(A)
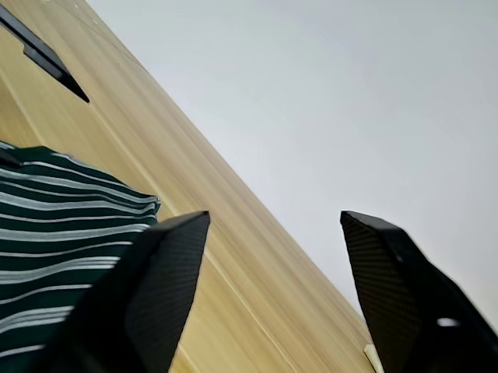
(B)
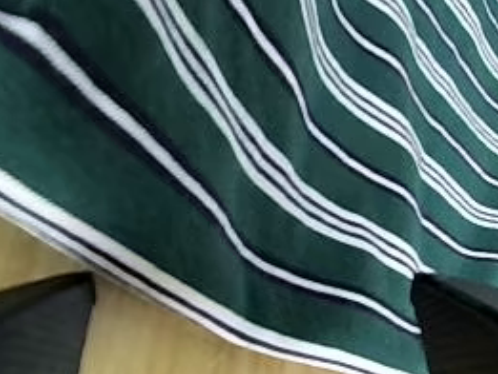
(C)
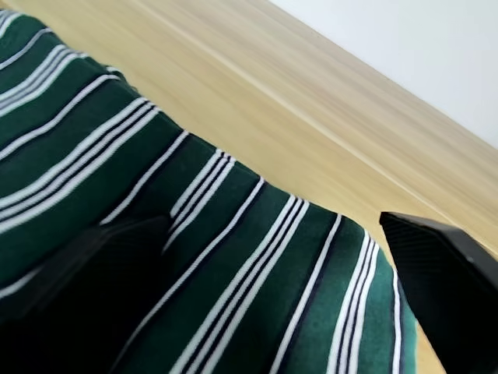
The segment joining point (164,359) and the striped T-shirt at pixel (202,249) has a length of 3.9 centimetres.
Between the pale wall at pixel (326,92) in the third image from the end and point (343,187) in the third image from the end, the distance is 23.0 centimetres.
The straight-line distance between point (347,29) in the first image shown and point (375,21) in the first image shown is 5.8 centimetres.
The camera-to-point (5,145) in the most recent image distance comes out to 10.0 centimetres.
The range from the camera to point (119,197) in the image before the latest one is 10.4 centimetres.
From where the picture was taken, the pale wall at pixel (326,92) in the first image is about 56.4 centimetres away.
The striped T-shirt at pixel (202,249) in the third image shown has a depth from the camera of 9.8 centimetres.
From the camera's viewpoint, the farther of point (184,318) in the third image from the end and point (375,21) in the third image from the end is point (375,21) in the third image from the end.
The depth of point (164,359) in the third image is 7.9 centimetres.
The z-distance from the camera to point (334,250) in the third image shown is 11.4 centimetres.
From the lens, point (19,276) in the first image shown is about 14.8 centimetres away.
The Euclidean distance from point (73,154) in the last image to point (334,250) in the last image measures 12.7 centimetres.
